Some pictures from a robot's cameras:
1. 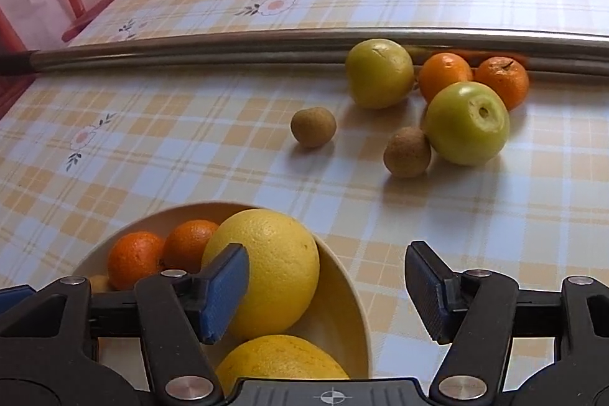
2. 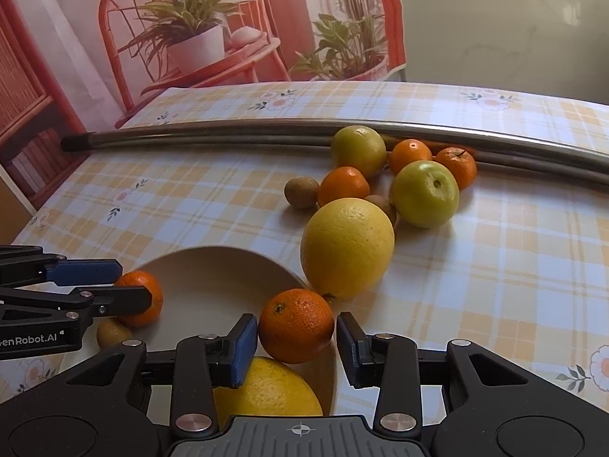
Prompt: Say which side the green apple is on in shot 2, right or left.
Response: right

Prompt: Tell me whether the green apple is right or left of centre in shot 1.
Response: right

